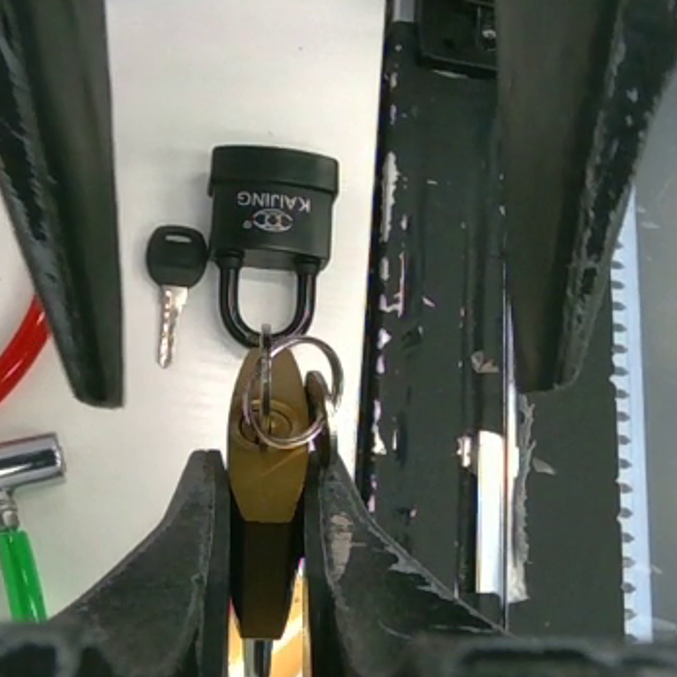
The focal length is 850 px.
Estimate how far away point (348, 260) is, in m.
0.39
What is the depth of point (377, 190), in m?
0.41
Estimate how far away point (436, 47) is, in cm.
42.3
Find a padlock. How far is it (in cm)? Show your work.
Pixel: (274, 186)
Edge pixels: (211, 246), (330, 246)
Apparent span = 330 - 211 = 119 px
Physical span ≈ 5.1 cm
Depth = focal length * physical span / apparent span = 850 * 5.1 / 119 = 36.4 cm
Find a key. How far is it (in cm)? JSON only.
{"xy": [176, 250], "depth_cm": 37.0}
